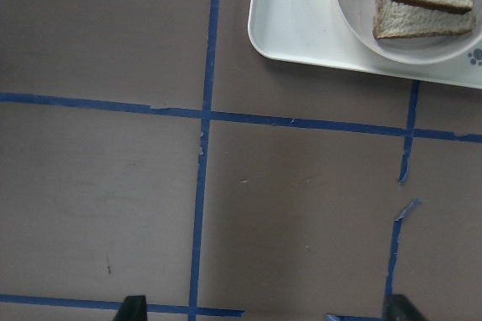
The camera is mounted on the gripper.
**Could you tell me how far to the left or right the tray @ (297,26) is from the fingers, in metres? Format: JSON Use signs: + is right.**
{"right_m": 0.059}

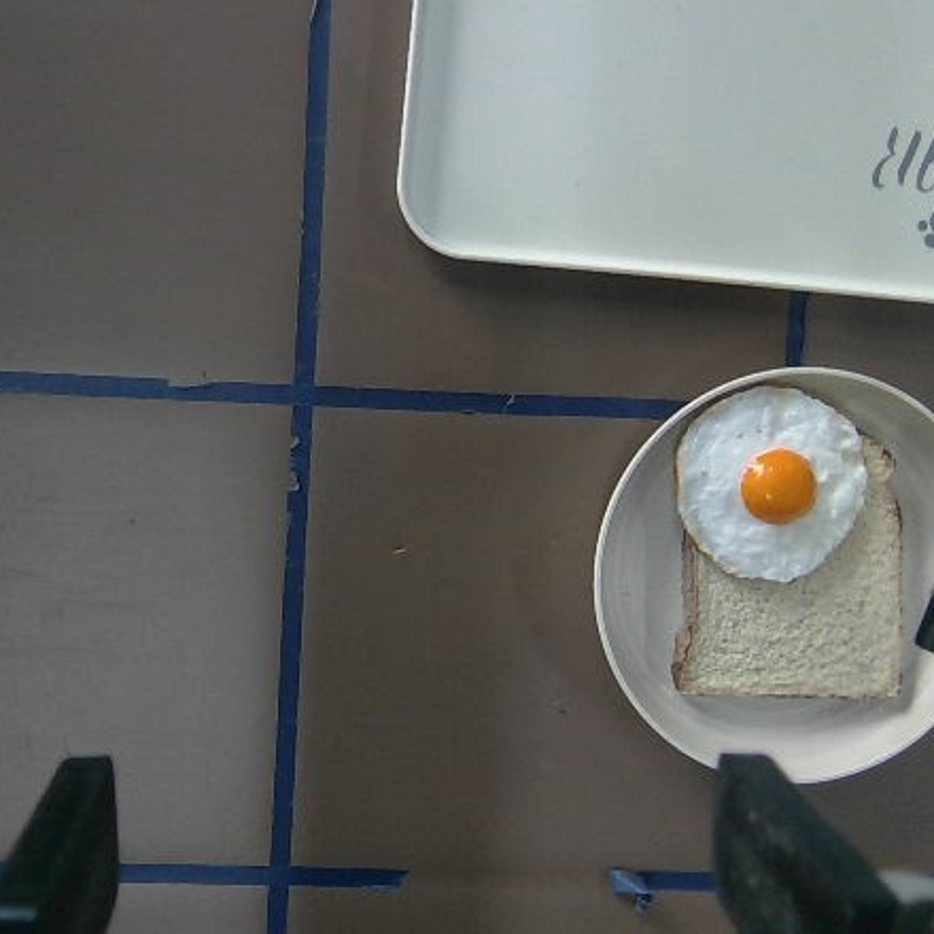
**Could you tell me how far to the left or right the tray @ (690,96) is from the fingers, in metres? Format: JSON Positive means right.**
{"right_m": 0.157}

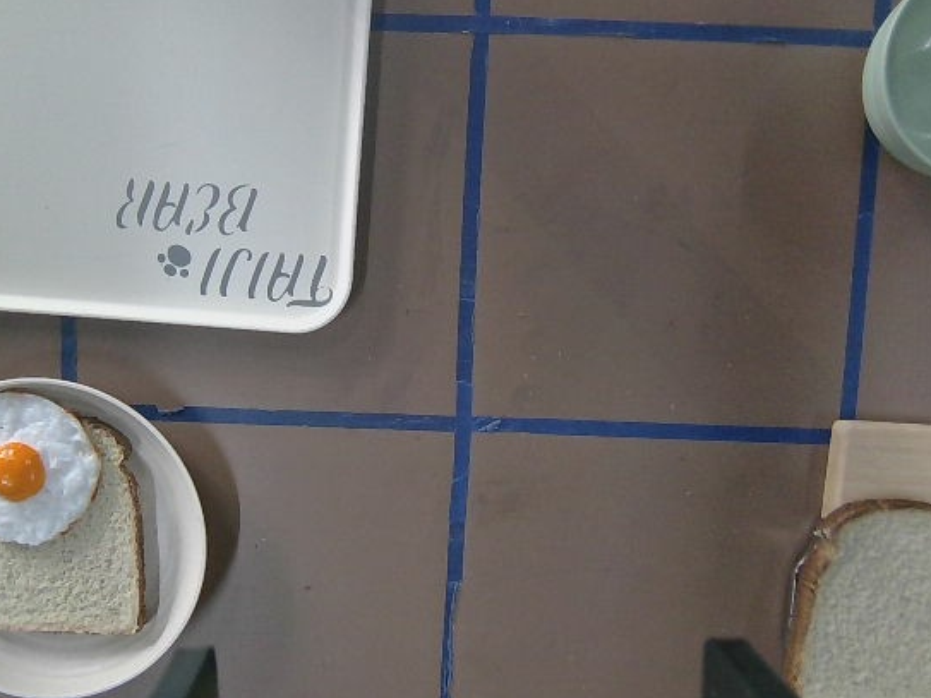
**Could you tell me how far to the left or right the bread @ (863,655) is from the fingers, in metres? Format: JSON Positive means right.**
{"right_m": 0.275}

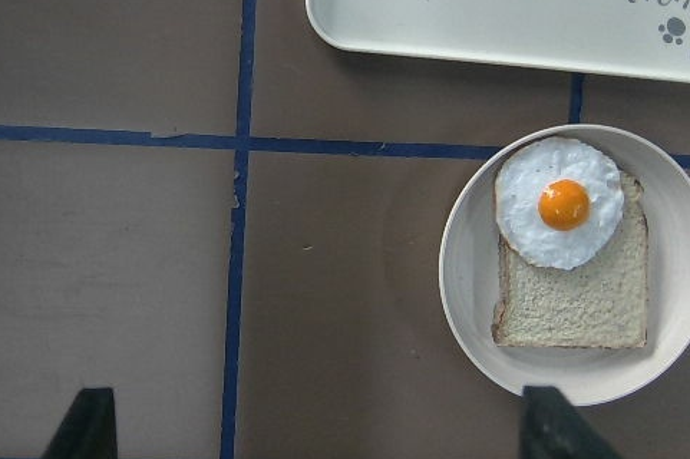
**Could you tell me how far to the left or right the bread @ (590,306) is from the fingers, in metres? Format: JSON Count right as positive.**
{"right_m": 0.218}

